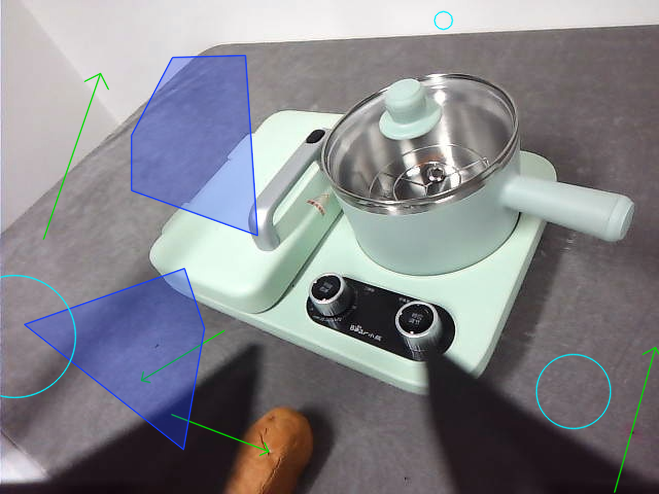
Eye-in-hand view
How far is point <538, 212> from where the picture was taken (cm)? Around 33.6cm
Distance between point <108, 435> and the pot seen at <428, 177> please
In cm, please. Around 39.4cm
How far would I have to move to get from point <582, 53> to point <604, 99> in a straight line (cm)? Around 10.6cm
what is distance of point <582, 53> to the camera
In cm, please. Around 60.6cm
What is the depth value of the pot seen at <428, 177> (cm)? Around 38.1cm
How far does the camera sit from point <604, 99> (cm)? Around 53.9cm
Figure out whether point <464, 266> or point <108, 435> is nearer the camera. Point <464, 266>
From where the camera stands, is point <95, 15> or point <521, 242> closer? Point <521, 242>
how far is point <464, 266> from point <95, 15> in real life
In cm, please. Around 122.2cm
